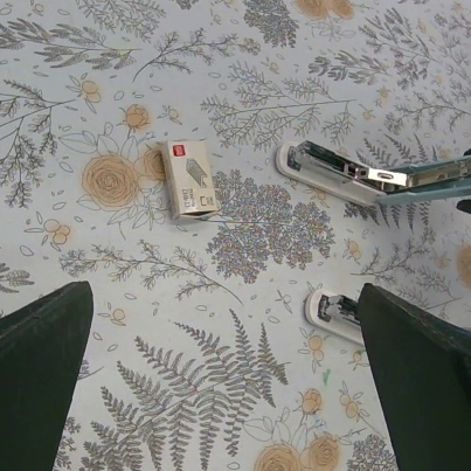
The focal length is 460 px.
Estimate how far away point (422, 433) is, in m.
0.102
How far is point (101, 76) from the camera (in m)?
0.335
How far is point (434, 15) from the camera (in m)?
0.544
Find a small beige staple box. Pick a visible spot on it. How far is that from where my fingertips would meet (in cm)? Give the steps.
Where the fingertips would meet: at (226, 294), depth ≈ 14.9 cm
Small beige staple box: at (186, 156), depth ≈ 32.9 cm
Forward = object depth − fingertip depth = 32.9 − 14.9 = 18.0 cm
Right of the fingertips ≈ -3.0 cm
Down from the fingertips ≈ -7.8 cm
Total distance = √(forward² + right² + down²) = √(18.0² + (-3.0)² + (-7.8)²) = 19.8 cm
